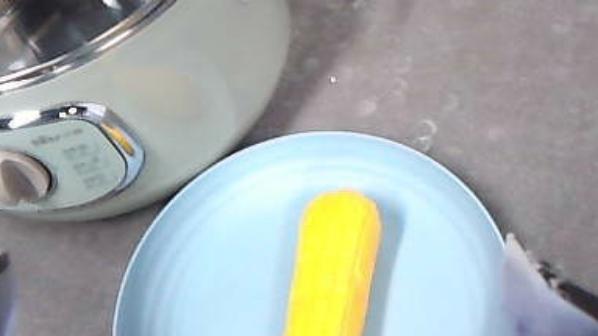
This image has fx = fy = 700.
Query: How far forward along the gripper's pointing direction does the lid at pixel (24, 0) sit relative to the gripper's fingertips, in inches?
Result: 15.0
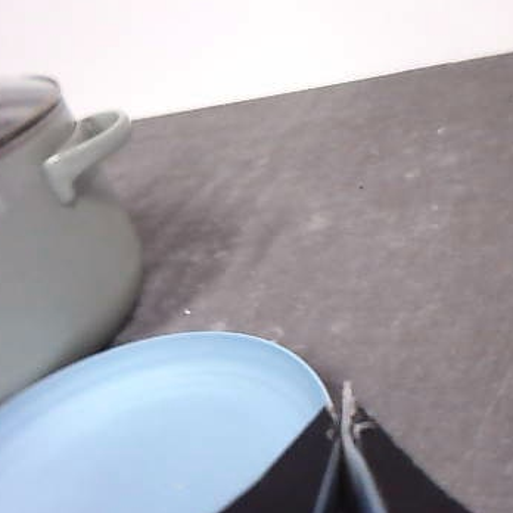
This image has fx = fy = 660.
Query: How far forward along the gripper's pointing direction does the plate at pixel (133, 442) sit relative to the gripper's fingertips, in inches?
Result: 6.3
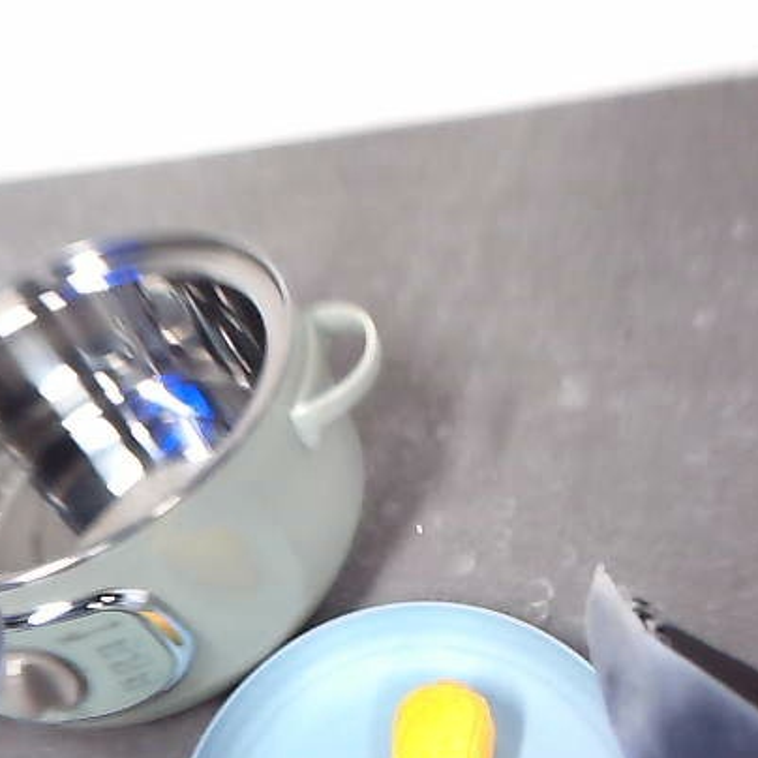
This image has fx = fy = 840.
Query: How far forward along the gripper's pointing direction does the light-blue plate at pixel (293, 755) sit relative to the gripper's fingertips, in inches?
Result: 7.5
